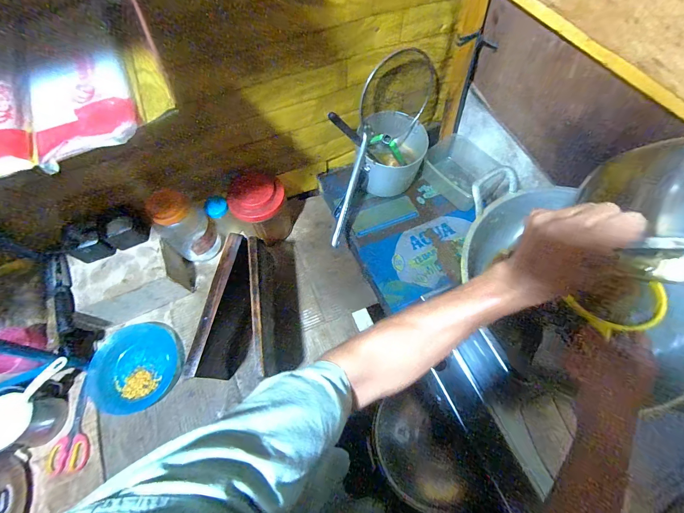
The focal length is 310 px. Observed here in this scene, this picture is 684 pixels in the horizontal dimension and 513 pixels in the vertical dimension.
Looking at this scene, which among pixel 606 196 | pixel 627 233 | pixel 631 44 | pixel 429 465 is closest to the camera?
pixel 627 233

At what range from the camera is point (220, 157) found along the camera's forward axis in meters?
0.762

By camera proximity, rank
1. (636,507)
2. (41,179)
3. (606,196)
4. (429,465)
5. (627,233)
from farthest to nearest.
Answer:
(429,465)
(41,179)
(636,507)
(606,196)
(627,233)

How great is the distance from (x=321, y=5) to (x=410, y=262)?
58.6 centimetres

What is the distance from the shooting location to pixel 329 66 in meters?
0.691

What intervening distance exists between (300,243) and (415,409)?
0.541 meters

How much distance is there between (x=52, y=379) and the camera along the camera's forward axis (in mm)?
720

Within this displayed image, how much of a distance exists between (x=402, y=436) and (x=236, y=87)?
911 millimetres

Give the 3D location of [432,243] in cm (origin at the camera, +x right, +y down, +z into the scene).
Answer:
(24.7, -3.4, 84.6)

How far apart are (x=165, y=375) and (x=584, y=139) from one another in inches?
41.47

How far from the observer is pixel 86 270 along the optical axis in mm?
758

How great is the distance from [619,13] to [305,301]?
0.792m

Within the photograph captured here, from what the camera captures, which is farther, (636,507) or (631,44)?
(636,507)

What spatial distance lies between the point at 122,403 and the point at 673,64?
1.188 m

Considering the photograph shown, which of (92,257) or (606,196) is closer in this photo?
(606,196)

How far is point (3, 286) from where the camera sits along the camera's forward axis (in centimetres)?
66.1

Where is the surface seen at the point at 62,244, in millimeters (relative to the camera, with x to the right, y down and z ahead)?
(-641, -28, 718)

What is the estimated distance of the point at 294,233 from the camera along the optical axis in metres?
0.921

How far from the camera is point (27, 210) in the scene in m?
0.651

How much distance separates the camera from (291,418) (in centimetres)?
28.5

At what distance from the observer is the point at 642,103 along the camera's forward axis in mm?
493

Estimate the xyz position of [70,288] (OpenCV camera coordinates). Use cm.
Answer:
(-64.3, 7.5, 74.3)
